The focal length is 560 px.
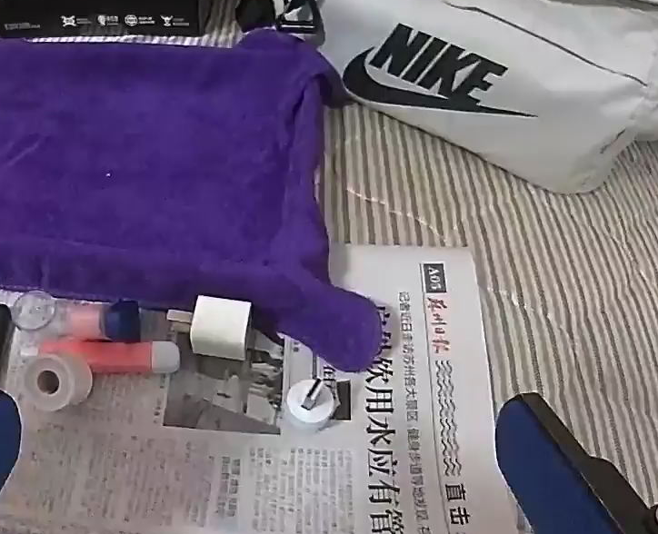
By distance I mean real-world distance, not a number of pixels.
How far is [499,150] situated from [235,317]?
235mm

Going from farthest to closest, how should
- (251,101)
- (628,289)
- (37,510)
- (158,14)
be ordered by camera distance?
(158,14), (251,101), (628,289), (37,510)

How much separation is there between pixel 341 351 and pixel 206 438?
3.27 inches

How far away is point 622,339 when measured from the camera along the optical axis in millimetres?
334

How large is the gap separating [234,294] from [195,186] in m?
0.103

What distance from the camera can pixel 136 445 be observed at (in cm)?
26.0

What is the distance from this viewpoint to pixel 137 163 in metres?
0.367

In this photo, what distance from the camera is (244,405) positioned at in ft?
0.926

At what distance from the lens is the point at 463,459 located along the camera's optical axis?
10.83 inches

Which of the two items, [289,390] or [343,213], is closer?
[289,390]

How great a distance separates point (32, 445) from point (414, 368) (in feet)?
0.685

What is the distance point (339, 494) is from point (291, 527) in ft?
0.100

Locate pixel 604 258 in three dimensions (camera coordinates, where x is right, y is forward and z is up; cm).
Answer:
(20.2, 37.3, 0.4)

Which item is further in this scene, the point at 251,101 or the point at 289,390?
the point at 251,101

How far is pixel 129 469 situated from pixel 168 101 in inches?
11.09

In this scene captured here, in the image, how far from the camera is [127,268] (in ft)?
0.934

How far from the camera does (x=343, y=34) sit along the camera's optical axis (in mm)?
383

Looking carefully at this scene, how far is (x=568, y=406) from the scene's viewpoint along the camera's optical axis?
303mm

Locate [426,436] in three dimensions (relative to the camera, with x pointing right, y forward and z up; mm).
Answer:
(53, 282, -89)

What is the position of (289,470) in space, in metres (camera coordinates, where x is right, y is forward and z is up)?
(-0.018, 0.264, -0.101)

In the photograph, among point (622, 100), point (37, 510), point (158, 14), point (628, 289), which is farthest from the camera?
point (158, 14)

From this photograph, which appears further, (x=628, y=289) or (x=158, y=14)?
(x=158, y=14)

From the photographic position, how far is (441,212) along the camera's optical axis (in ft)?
1.248
